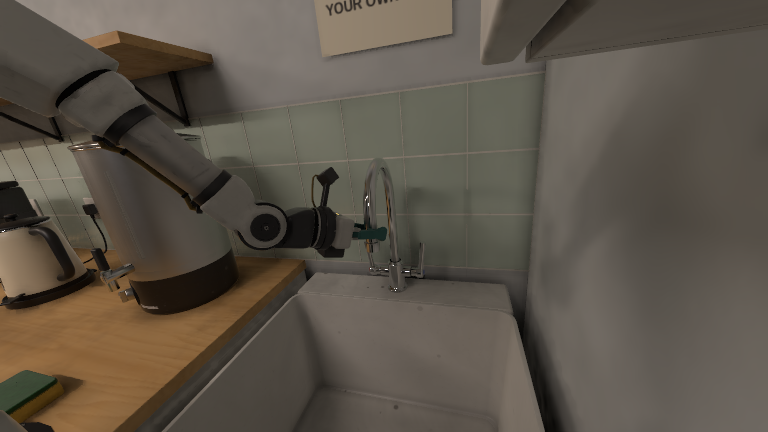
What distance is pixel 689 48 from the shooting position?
19.8 centimetres

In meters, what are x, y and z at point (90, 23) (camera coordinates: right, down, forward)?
(-0.855, -0.561, 0.795)

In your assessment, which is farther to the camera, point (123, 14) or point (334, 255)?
point (123, 14)

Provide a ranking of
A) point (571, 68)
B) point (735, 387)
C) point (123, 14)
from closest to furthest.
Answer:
1. point (735, 387)
2. point (571, 68)
3. point (123, 14)

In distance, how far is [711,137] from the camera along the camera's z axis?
0.592 feet

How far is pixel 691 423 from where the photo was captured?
197mm

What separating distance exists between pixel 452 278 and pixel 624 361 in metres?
0.479

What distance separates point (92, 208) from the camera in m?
1.029

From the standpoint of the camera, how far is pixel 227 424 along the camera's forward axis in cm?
52.7

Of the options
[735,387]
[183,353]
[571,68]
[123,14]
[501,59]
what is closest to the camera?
[501,59]

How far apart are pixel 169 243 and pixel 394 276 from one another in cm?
52.3

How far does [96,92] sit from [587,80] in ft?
1.811

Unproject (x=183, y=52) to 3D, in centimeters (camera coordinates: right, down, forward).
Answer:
(-47.9, -39.1, 65.1)

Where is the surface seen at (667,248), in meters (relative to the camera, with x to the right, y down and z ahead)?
(0.228, 0.026, 0.220)

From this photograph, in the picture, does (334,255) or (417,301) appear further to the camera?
(417,301)

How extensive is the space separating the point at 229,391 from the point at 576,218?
0.690 metres

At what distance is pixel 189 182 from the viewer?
1.028 feet

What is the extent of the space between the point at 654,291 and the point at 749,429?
10.0 cm

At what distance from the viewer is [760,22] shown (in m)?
0.092

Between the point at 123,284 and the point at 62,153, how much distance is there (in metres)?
0.625

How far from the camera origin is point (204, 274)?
0.664m

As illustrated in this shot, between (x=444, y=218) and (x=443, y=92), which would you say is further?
(x=444, y=218)

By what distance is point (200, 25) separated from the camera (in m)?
0.708
